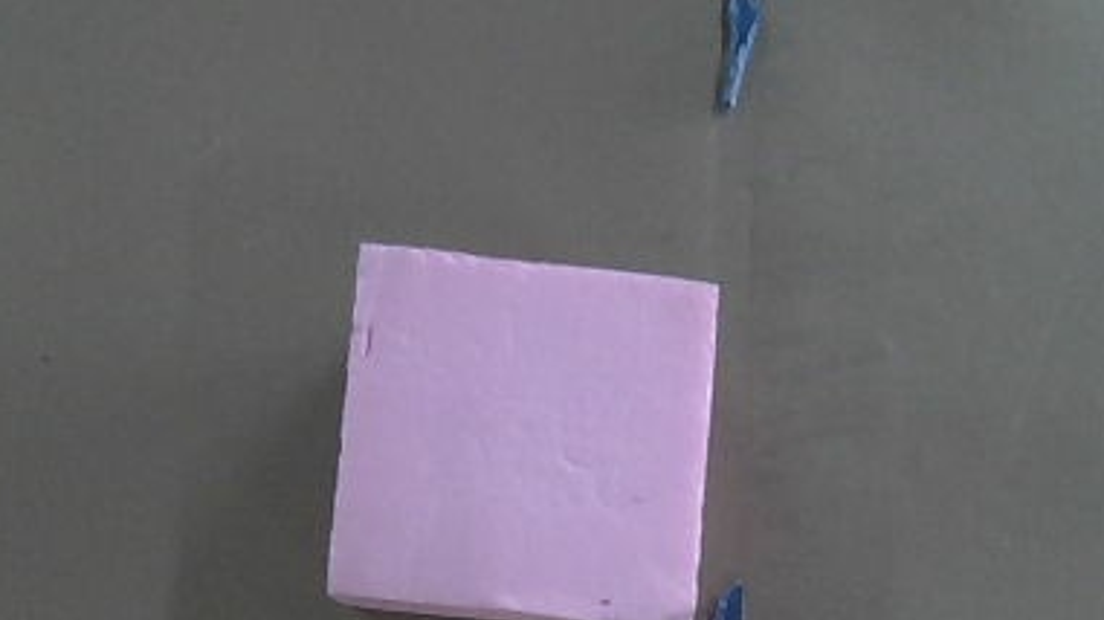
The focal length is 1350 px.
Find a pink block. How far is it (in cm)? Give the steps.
Position in the image: (525, 412)
Edge pixels: (342, 423), (706, 459)
Size in the image = √((706 − 342)² + (459 − 423)²) = 366 px
True size ≈ 6.2 cm
Depth = focal length × true size / size in the image = 1350 × 6.2 / 366 = 22.9 cm
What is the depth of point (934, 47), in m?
0.31
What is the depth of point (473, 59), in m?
0.29
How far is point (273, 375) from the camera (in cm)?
28.3
